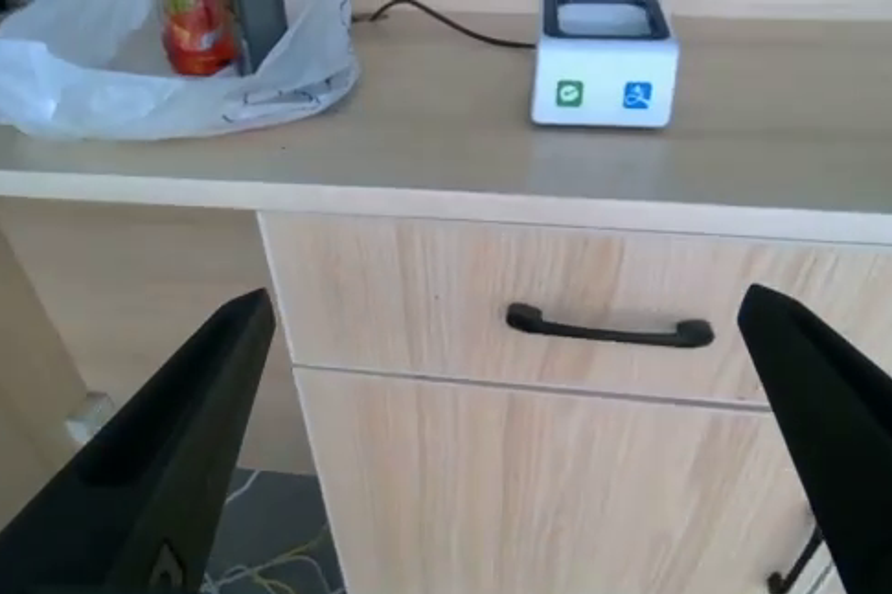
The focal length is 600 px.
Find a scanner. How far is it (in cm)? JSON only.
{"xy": [604, 74], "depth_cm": 39.0}
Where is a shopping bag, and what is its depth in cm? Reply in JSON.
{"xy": [100, 83], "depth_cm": 33.4}
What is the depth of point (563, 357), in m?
0.402
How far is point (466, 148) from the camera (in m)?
0.385
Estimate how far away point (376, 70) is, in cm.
51.7
